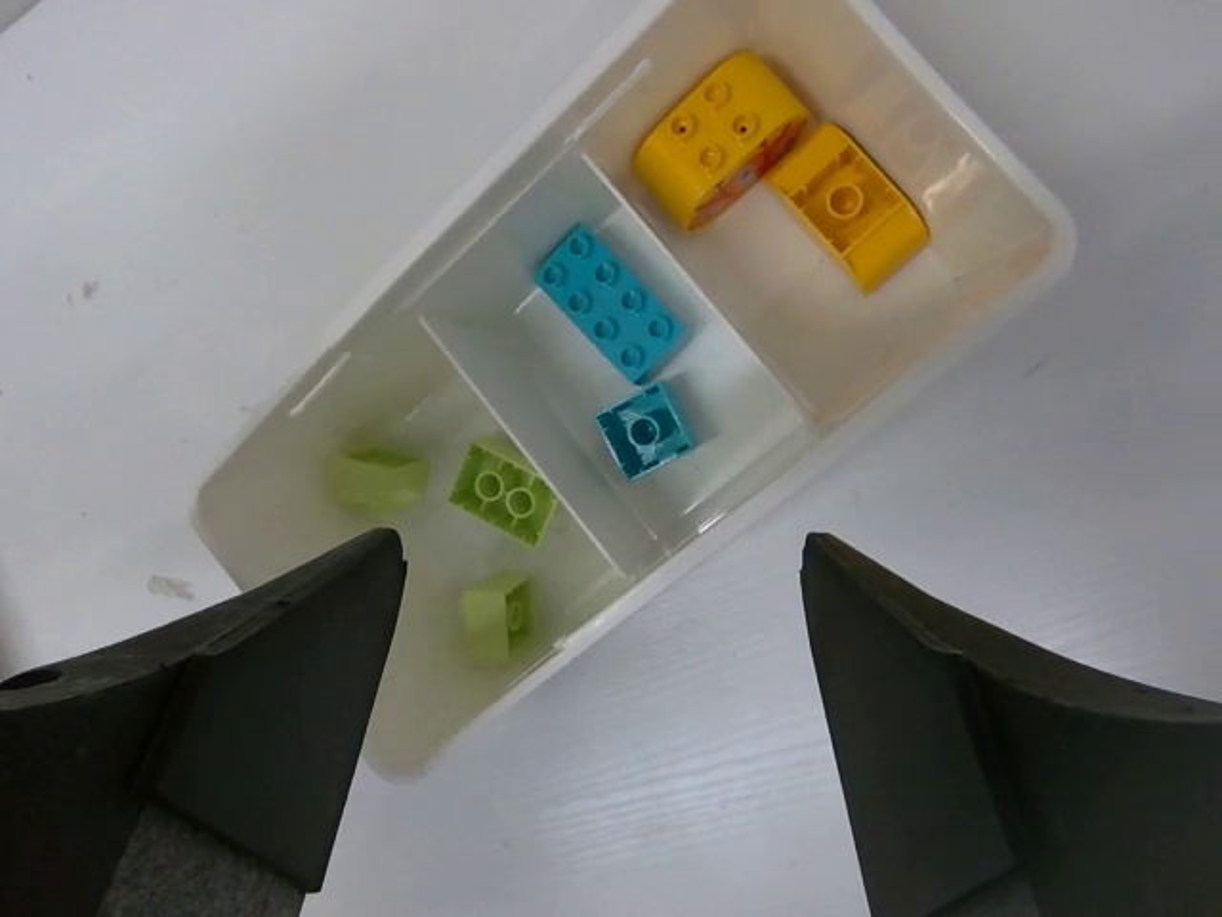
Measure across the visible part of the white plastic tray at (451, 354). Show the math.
Physical span ≈ 14.1 cm
Edges: (473, 182), (746, 522)
Span in pixels = √((746 − 473)² + (522 − 182)²) = 436 px
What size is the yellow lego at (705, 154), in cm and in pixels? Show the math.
Physical span ≈ 5.9 cm
Edges: (660, 197), (780, 83)
Span in pixels = √((780 − 660)² + (197 − 83)²) = 166 px
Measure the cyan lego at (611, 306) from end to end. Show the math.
Physical span ≈ 6.5 cm
Edges: (556, 249), (665, 362)
Span in pixels = √((665 − 556)² + (362 − 249)²) = 157 px
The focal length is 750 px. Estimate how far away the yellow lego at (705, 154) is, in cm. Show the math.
Depth = focal length × physical span / span in pixels = 750 × 5.9 / 166 = 26.7 cm
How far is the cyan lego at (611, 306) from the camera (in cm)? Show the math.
Depth = focal length × physical span / span in pixels = 750 × 6.5 / 157 = 31.1 cm
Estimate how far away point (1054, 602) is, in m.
0.30
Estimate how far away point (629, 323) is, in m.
0.31
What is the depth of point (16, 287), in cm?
41.6
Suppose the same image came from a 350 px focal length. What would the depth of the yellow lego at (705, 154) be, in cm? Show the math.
Depth = focal length × physical span / span in pixels = 350 × 5.9 / 166 = 12.4 cm
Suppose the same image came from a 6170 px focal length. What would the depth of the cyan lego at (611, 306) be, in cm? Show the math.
Depth = focal length × physical span / span in pixels = 6170 × 6.5 / 157 = 255.4 cm
